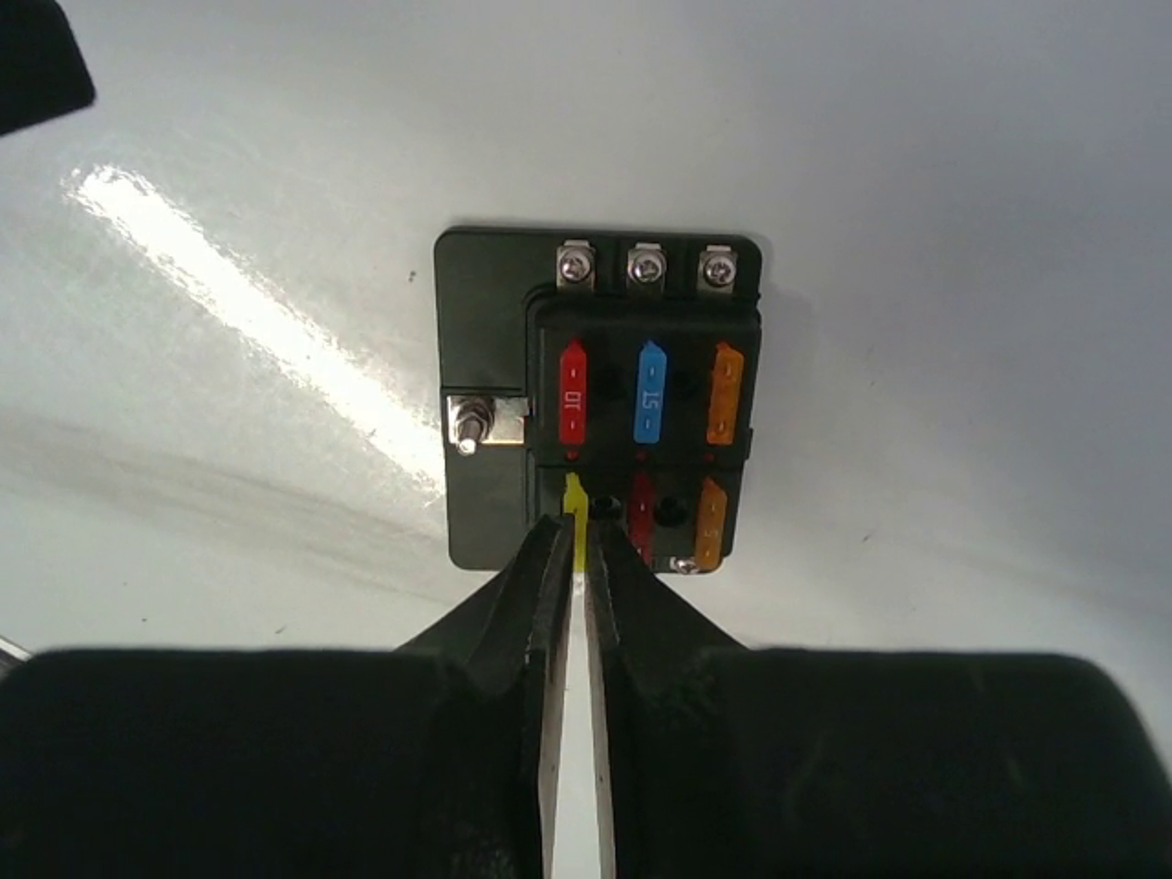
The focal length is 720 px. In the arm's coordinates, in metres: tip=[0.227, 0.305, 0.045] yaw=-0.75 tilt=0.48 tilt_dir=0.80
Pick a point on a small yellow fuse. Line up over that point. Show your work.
Small yellow fuse: pixel (575, 502)
Where the gripper would land: (564, 518)
Gap right in the image ≈ 0.003 m
Gap up in the image ≈ 0.003 m
Image right, in the arm's axes = (cos(yaw), sin(yaw)) = (cos(-0.75), sin(-0.75)) = (0.732, -0.682)
Image up, in the arm's axes = (-sin(yaw), cos(yaw)) = (0.682, 0.732)
Move = gap right × image right + gap up × image up = 0.003 × (0.732, -0.682) + 0.003 × (0.682, 0.732) = (0.004, 0.000) m
New position = tip + move = (0.227, 0.305) + (0.004, 0.000) = (0.231, 0.305) m
Distance to move = √(0.004² + 0.000²) = 0.004 m
Already lined up (within 0.02 m)? 0.004 < 0.02, so yes
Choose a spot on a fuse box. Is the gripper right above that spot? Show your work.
Fuse box: pixel (599, 352)
Where the gripper would land: (564, 518)
Gap right in the image ≈ 0.008 m
Gap up in the image ≈ 0.035 m
Image right, in the arm's axes = (cos(yaw), sin(yaw)) = (cos(-0.75), sin(-0.75)) = (0.732, -0.682)
Image up, in the arm's axes = (-sin(yaw), cos(yaw)) = (0.682, 0.732)
Move = gap right × image right + gap up × image up = 0.008 × (0.732, -0.682) + 0.035 × (0.682, 0.732) = (0.030, 0.020) m
New position = tip + move = (0.227, 0.305) + (0.030, 0.020) = (0.257, 0.325) m
Distance to move = √(0.030² + 0.020²) = 0.036 m
Lined up (within 0.02 m)? 0.036 ≥ 0.02, so no
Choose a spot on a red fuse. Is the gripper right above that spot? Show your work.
Red fuse: pixel (572, 392)
Where the gripper would land: (564, 518)
Gap right in the image ≈ 0.002 m
Gap up in the image ≈ 0.028 m
Image right, in the arm's axes = (cos(yaw), sin(yaw)) = (cos(-0.75), sin(-0.75)) = (0.732, -0.682)
Image up, in the arm's axes = (-sin(yaw), cos(yaw)) = (0.682, 0.732)
Move = gap right × image right + gap up × image up = 0.002 × (0.732, -0.682) + 0.028 × (0.682, 0.732) = (0.021, 0.019) m
New position = tip + move = (0.227, 0.305) + (0.021, 0.019) = (0.248, 0.324) m
Distance to move = √(0.021² + 0.019²) = 0.028 m
Lined up (within 0.02 m)? 0.028 ≥ 0.02, so no
